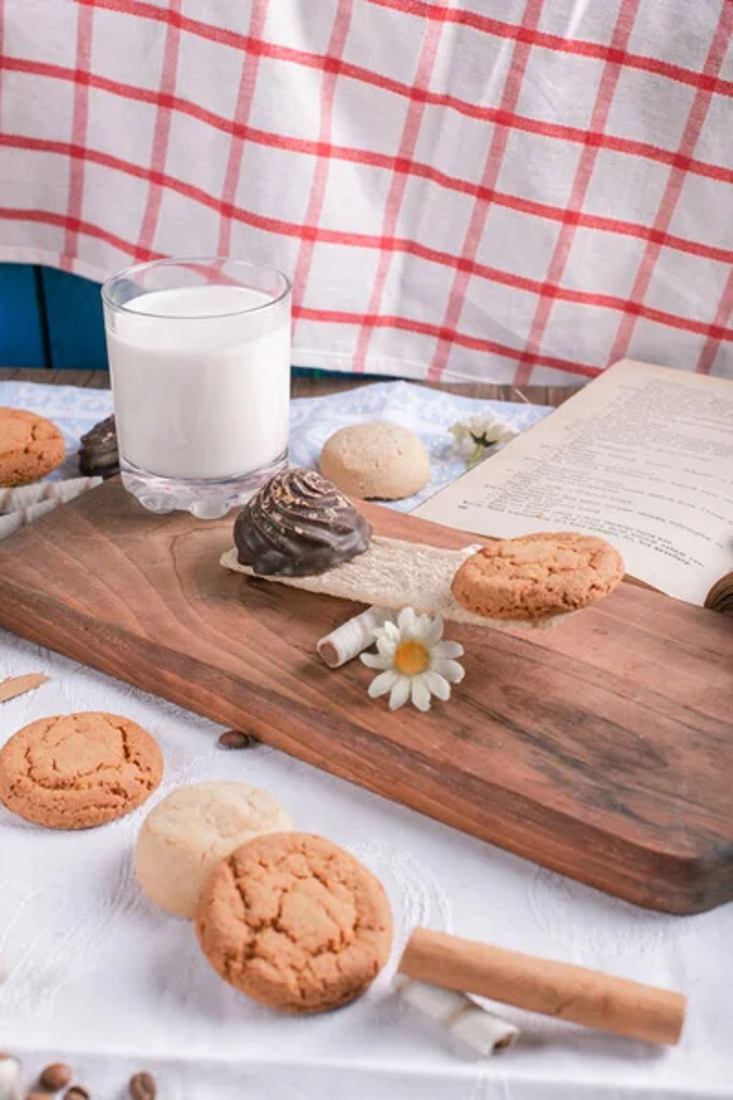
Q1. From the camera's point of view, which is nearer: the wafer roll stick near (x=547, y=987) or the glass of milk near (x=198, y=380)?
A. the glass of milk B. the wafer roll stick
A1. B. the wafer roll stick

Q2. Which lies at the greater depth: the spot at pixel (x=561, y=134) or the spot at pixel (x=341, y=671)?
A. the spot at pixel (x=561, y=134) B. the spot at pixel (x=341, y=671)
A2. A. the spot at pixel (x=561, y=134)

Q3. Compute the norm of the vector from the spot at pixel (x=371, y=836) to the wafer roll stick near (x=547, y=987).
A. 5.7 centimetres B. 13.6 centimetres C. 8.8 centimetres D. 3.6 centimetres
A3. C. 8.8 centimetres

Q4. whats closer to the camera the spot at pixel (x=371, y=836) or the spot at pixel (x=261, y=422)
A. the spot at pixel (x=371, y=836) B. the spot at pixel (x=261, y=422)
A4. A. the spot at pixel (x=371, y=836)

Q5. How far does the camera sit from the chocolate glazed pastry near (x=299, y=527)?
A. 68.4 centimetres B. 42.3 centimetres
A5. A. 68.4 centimetres

